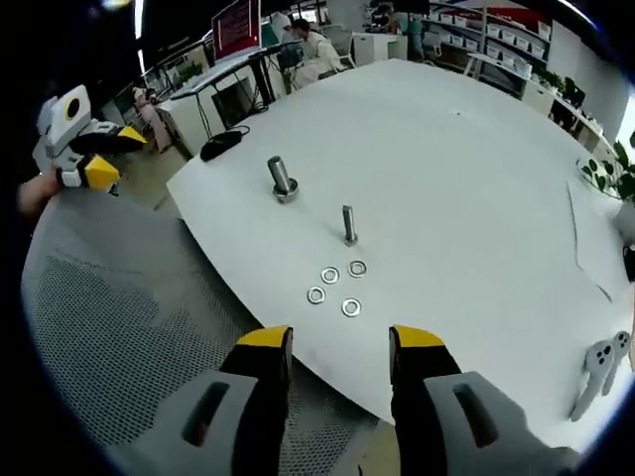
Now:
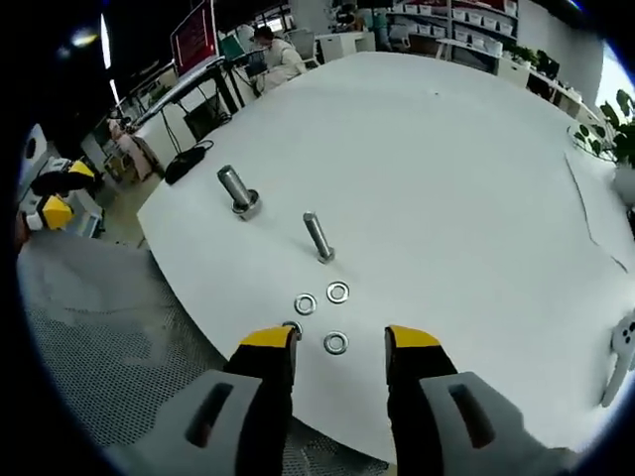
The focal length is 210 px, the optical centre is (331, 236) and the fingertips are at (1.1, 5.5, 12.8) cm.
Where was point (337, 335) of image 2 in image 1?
[353, 302]
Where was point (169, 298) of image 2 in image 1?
[197, 265]
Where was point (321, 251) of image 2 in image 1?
[348, 236]
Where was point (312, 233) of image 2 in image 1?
[345, 221]
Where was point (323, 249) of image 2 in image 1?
[350, 234]
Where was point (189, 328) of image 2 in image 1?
[212, 292]
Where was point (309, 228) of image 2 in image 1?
[344, 217]
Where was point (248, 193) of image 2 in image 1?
[288, 181]
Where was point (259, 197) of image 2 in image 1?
[297, 186]
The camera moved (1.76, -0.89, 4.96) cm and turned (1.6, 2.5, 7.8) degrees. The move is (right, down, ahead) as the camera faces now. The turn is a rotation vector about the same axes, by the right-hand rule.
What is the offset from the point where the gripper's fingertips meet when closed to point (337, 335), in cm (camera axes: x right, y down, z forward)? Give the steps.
In image 1: (353, 302)
Lens distortion: too large to triangulate
Estimated depth ≈ 15.3 cm
Right of the camera ≈ 0.5 cm
Down from the camera ≈ 7.8 cm
Offset = (right, down, depth) − fingertips = (0.5, 7.8, 15.3) − (1.1, 5.5, 12.8) = (-0.6, 2.3, 2.5) cm
Between the fingers? no
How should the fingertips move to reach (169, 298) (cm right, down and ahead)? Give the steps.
In image 1: (197, 265)
Lens distortion: too large to triangulate
Estimated depth ≈ 21.0 cm
Right of the camera ≈ -21.9 cm
Down from the camera ≈ 8.4 cm
Offset = (right, down, depth) − fingertips = (-21.9, 8.4, 21.0) − (1.1, 5.5, 12.8) = (-23.0, 2.9, 8.2) cm
Between the fingers? no
